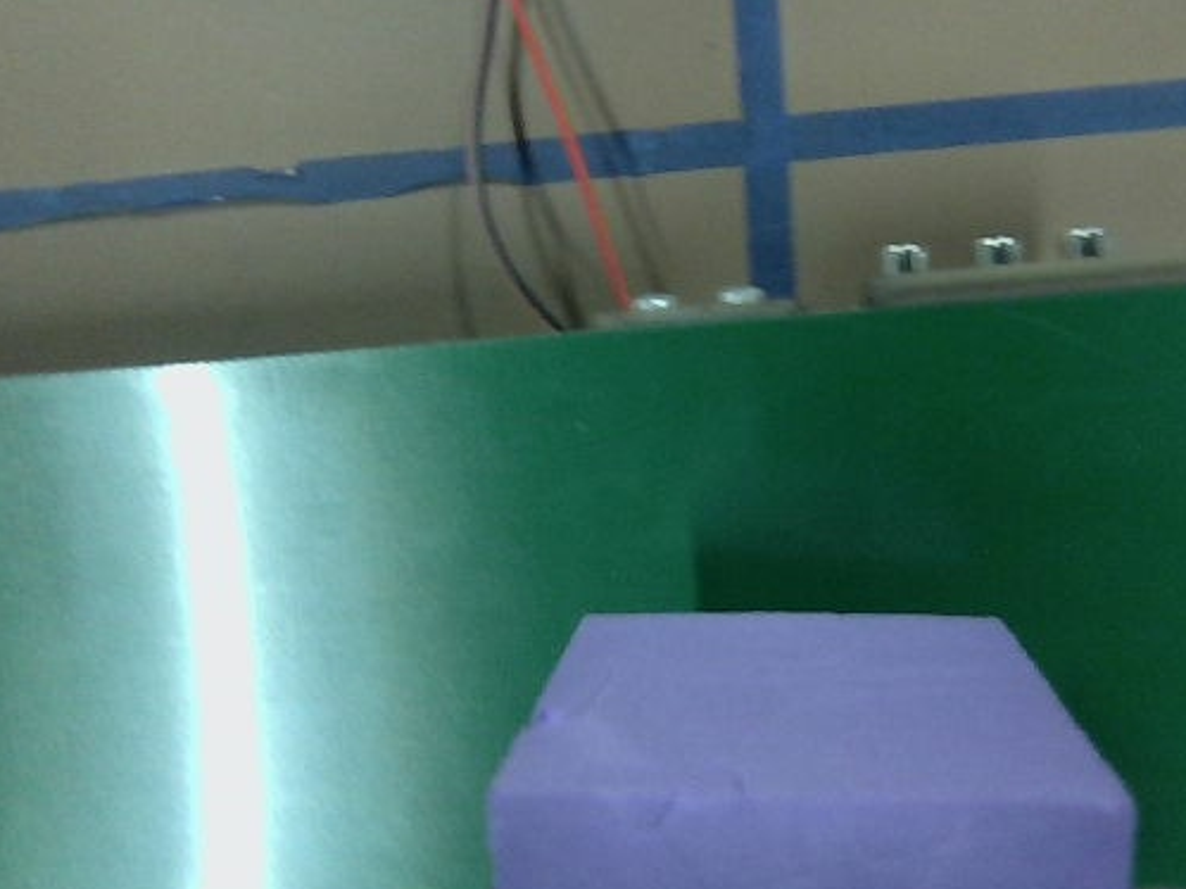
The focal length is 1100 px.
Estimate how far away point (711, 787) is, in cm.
11.9
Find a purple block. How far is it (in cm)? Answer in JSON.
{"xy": [747, 809], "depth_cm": 11.8}
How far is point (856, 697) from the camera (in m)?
0.14
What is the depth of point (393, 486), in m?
0.18
